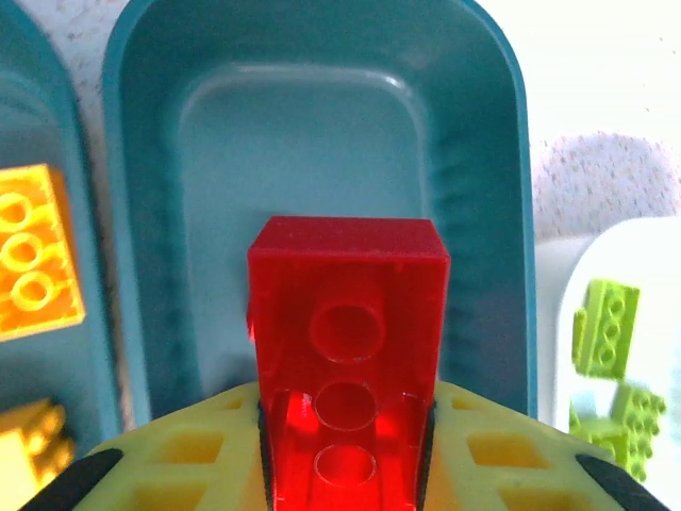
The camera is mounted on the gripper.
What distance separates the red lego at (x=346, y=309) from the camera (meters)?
~0.069 m
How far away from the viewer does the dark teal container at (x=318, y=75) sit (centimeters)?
~21.2 cm
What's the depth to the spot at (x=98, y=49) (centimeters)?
~18.9 cm
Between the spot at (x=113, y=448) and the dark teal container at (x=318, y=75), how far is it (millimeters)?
~194 mm
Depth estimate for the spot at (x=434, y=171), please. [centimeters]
~23.1 cm
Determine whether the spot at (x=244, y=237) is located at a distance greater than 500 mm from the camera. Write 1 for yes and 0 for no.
0
